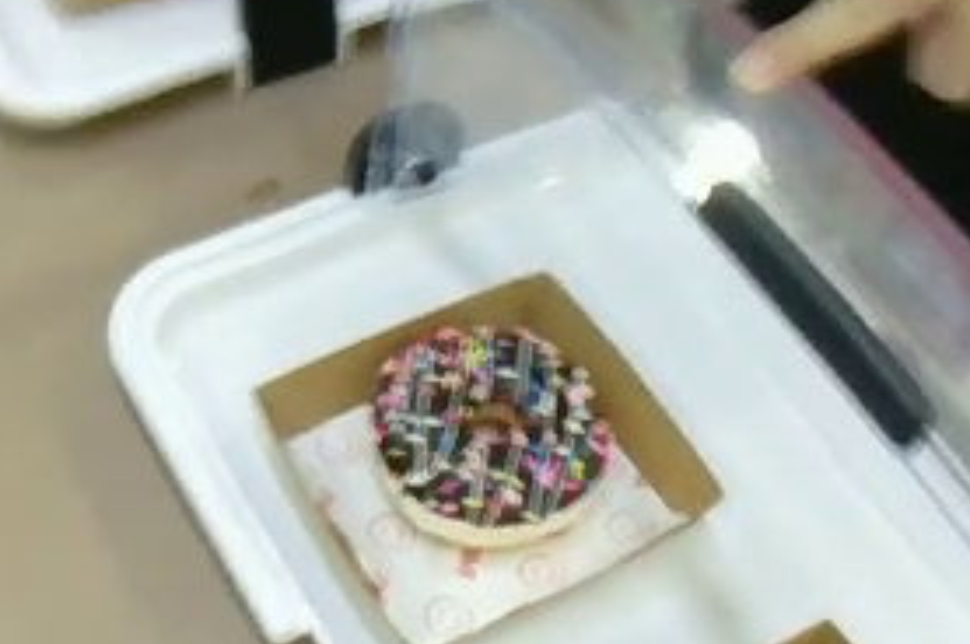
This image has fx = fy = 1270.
Along the camera's viewing axis, the crumb-topped chocolate donut near (x=492, y=439) is 19 inches out.
Measured across, the crumb-topped chocolate donut near (x=492, y=439) comes to 4 inches.
